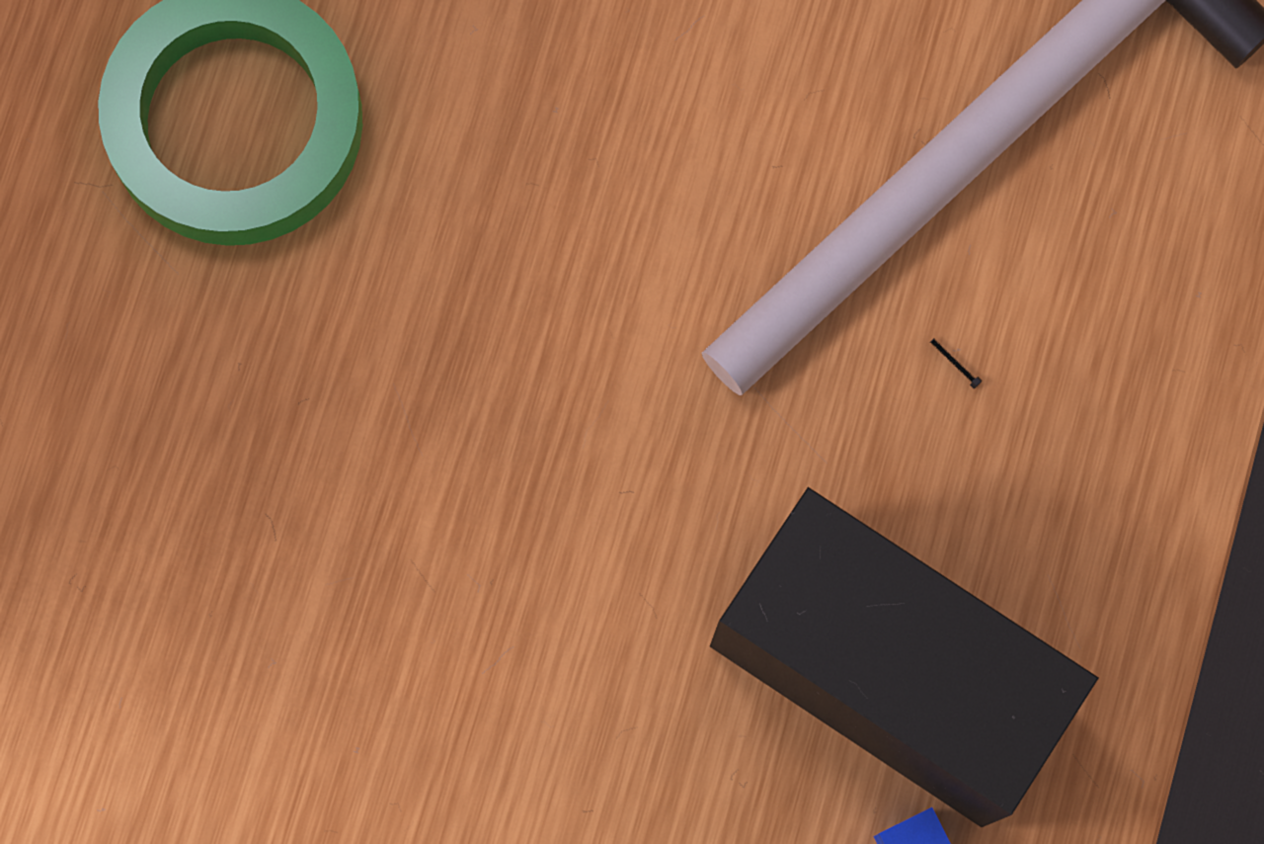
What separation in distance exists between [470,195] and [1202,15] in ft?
1.072

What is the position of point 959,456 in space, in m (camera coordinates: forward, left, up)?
(1.240, -0.140, -0.015)

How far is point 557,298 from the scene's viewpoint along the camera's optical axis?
1.250 metres

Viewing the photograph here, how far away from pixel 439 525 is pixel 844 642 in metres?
0.196

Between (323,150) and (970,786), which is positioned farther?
(323,150)

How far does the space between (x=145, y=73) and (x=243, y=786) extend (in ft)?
1.004

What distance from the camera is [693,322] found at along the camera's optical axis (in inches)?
49.18

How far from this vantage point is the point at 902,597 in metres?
1.137

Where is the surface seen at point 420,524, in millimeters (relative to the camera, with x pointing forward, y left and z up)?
(1230, 90, -43)

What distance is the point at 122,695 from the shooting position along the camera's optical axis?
3.984ft

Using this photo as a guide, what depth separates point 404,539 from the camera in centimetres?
122.9

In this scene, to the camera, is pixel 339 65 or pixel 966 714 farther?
pixel 339 65

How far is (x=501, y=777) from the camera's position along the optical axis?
1.210m

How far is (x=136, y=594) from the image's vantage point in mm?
1223

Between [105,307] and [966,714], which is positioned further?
[105,307]

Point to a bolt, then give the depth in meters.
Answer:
(957, 365), 1.244 meters

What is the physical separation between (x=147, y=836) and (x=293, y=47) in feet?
1.116

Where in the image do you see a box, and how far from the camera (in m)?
(902, 660), 1.133 m

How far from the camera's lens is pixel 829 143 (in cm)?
126.6
